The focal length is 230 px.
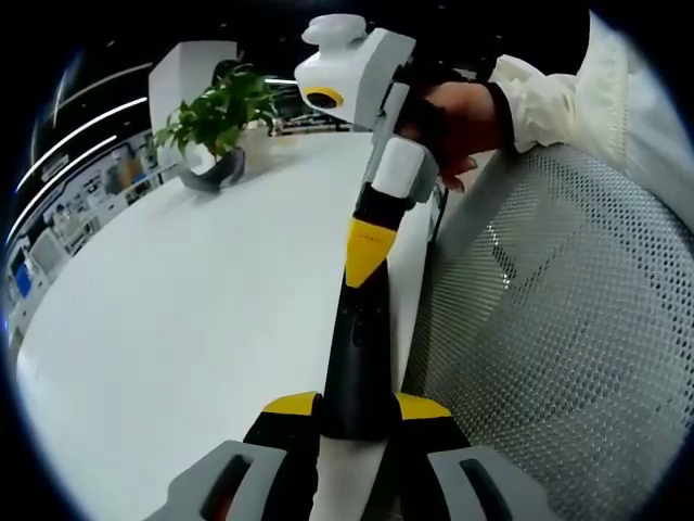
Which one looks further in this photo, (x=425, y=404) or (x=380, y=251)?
(x=380, y=251)

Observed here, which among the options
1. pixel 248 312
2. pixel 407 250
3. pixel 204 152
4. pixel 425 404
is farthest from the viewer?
pixel 204 152

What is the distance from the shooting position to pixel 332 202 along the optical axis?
1.117 feet

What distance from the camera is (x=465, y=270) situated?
17.2 centimetres

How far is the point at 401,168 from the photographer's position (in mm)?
107

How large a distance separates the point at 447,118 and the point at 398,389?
170 millimetres

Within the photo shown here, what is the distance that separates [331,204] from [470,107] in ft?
0.822

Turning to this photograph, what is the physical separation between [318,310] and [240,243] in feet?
0.514

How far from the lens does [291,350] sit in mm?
153

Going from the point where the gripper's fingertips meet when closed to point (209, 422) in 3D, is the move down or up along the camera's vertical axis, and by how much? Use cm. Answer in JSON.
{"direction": "down", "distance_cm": 4.5}

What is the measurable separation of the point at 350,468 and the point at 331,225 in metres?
0.256

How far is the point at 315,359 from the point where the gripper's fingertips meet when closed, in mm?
36

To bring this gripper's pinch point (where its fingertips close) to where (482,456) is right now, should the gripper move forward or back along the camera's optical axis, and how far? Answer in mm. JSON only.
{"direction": "back", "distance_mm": 78}

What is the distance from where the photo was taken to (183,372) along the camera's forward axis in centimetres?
12.9

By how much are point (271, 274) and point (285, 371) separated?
0.352ft

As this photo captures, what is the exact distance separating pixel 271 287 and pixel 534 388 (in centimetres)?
21.3

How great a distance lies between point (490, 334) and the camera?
125 mm

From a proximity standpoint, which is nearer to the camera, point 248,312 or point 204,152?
point 248,312

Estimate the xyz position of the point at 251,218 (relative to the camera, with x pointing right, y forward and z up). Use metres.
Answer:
(-0.162, 0.312, 0.088)

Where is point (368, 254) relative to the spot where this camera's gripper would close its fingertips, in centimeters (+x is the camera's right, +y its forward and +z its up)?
(0.9, 1.2, 6.4)

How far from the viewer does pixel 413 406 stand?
3.35 inches

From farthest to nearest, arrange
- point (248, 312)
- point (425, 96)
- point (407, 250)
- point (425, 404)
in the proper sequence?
point (407, 250) > point (248, 312) > point (425, 96) > point (425, 404)

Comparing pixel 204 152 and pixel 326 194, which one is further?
pixel 204 152

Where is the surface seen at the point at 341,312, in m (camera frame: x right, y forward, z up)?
(-0.011, 0.142, -0.022)

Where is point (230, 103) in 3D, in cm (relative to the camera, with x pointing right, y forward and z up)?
(-30.1, 36.0, 40.8)

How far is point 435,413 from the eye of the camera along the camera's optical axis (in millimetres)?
79

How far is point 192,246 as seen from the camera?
26.3 cm
